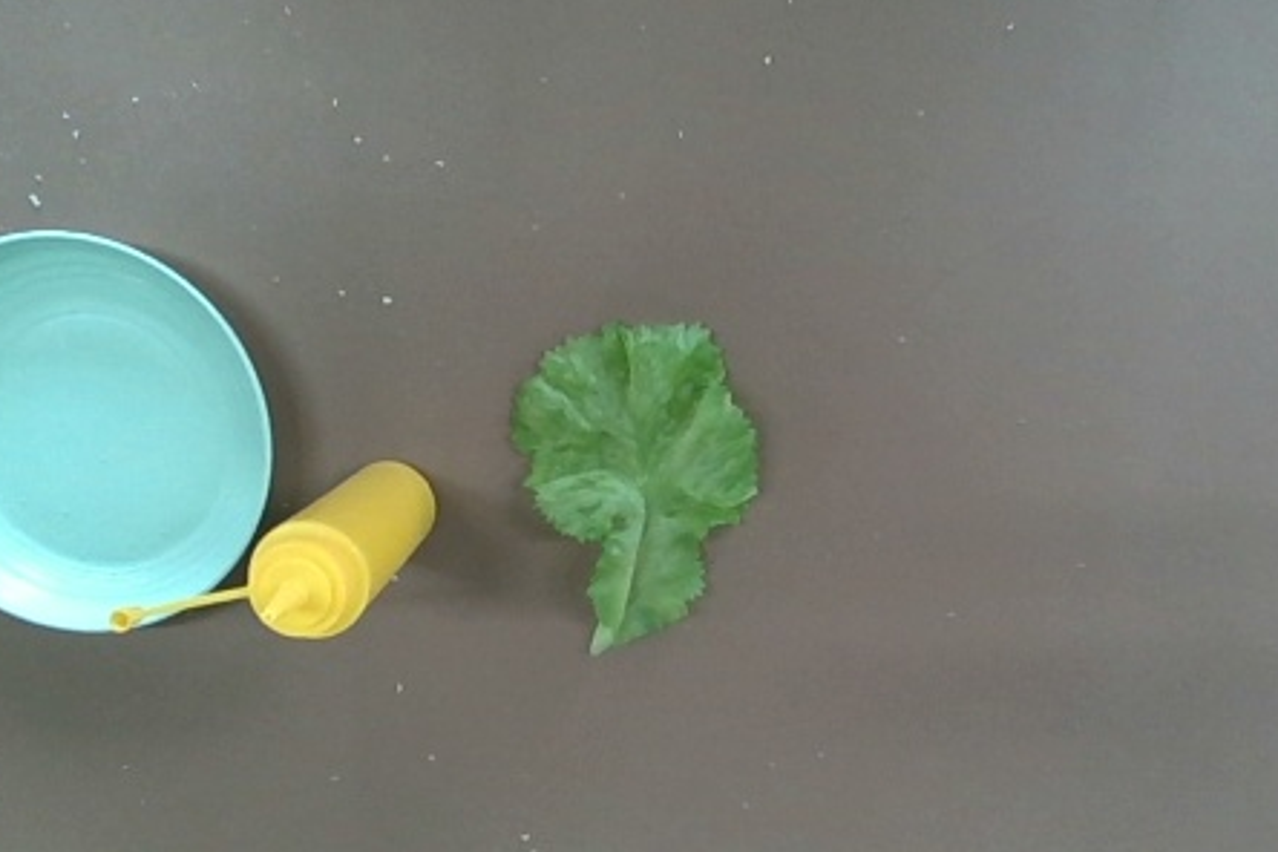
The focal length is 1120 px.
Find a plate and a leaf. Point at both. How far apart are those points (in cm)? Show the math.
Plate: at (67, 398), depth: about 55.5 cm
Leaf: at (637, 441), depth: about 54.8 cm
Offset across the image: about 28.7 cm
Depth offset = 55.5 - 54.8 = 0.7 cm
Straight-line distance = sqrt(offset across the image^2 + depth offset^2) = sqrt(28.7^2 + 0.7^2) = 28.7 cm
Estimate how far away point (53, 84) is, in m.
0.529
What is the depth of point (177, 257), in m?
0.545
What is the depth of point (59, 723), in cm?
59.7
